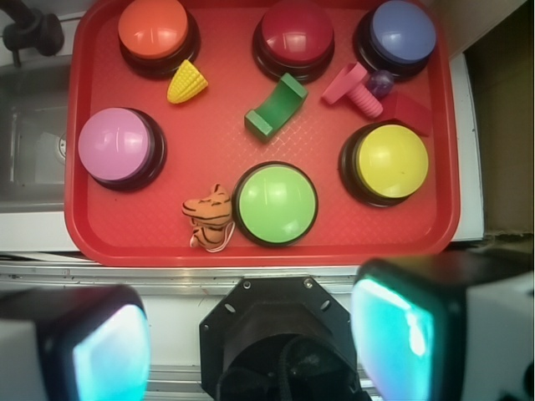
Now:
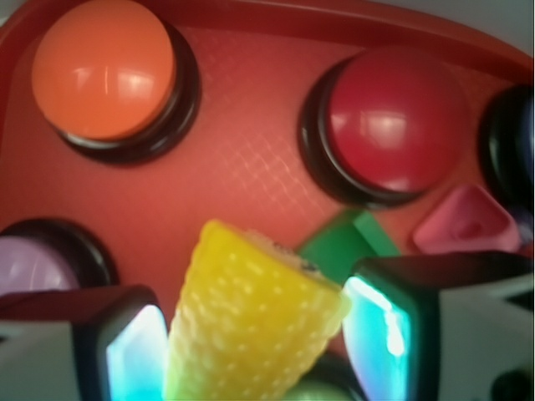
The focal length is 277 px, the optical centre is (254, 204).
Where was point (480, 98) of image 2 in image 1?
[353, 23]
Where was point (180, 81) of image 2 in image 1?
[191, 30]
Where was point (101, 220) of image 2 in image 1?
[154, 111]
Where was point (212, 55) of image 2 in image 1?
[204, 21]
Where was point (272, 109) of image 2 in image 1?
[239, 43]
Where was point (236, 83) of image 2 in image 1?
[218, 33]
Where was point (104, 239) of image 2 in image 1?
[157, 120]
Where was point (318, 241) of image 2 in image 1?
[270, 100]
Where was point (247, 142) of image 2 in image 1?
[227, 61]
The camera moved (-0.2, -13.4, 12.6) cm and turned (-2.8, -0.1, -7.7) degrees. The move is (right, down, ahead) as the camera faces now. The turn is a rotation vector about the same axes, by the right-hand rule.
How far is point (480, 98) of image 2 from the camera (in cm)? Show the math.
Match in image 1: (353, 23)
Lens distortion: too large to triangulate
Estimated depth ≈ 15.8 cm
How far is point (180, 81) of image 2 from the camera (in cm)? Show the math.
Match in image 1: (191, 30)
Lens distortion: too large to triangulate
Estimated depth ≈ 13.2 cm
